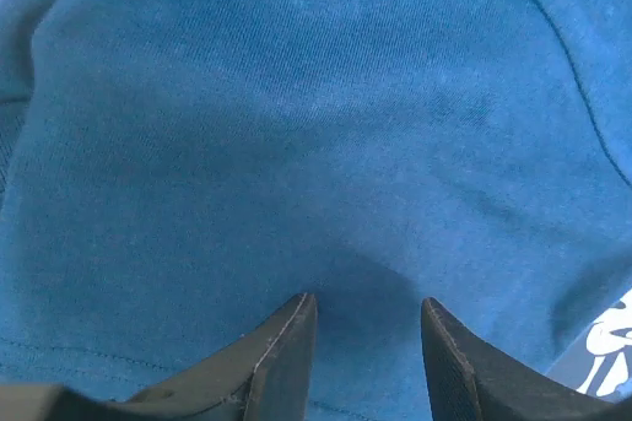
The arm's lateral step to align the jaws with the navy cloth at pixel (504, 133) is 1.6 inches right.
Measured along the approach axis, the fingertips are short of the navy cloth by 1.4 inches.
